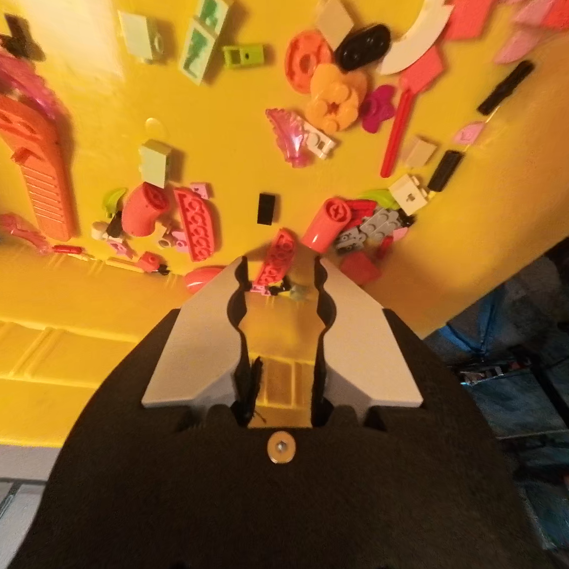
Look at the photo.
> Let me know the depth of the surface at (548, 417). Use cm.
around 216.9 cm
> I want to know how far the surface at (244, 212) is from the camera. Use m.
around 0.130 m
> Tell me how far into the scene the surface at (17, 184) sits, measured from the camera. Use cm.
around 12.1 cm
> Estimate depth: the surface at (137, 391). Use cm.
around 6.4 cm
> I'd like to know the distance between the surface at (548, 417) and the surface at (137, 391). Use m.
around 3.431 m
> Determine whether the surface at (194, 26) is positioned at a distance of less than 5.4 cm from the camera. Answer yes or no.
no
